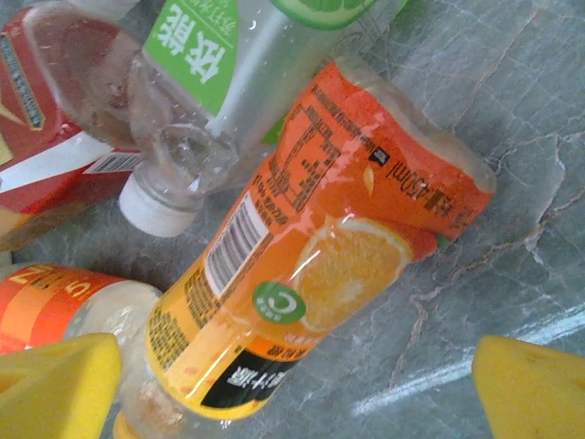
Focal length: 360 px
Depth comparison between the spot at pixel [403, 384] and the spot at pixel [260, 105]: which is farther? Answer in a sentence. Between the spot at pixel [403, 384] and the spot at pixel [260, 105], the greater distance from the camera belongs to the spot at pixel [403, 384].
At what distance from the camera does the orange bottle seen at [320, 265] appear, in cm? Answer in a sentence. As far as I can tell, the orange bottle seen at [320, 265] is 10 cm from the camera.
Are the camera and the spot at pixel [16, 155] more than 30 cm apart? no
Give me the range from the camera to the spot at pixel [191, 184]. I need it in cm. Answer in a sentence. The depth of the spot at pixel [191, 184] is 13 cm.
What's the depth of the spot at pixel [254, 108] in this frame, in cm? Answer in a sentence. From where the picture was taken, the spot at pixel [254, 108] is about 11 cm away.
